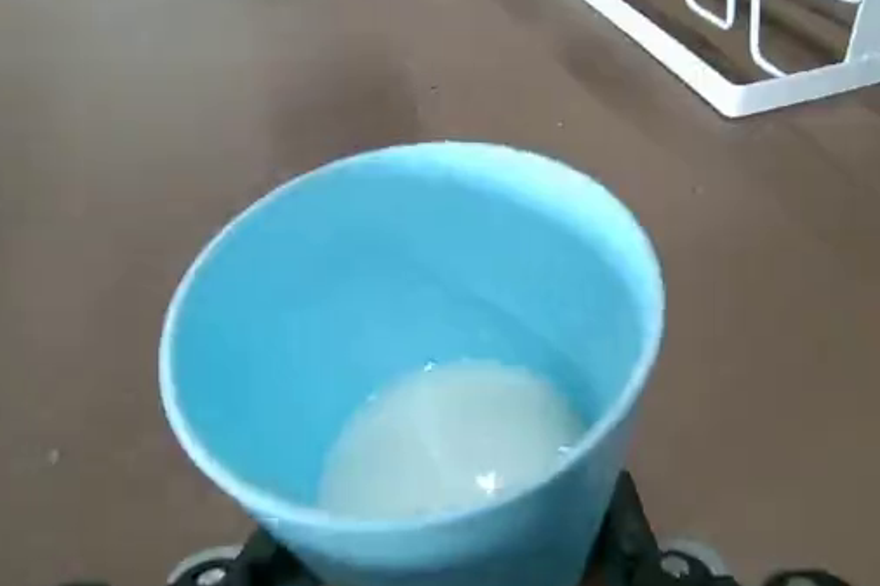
Input: Are my finger tips less than 4 centimeters off from the blue ceramic cup located at (451, 534)?
Output: No.
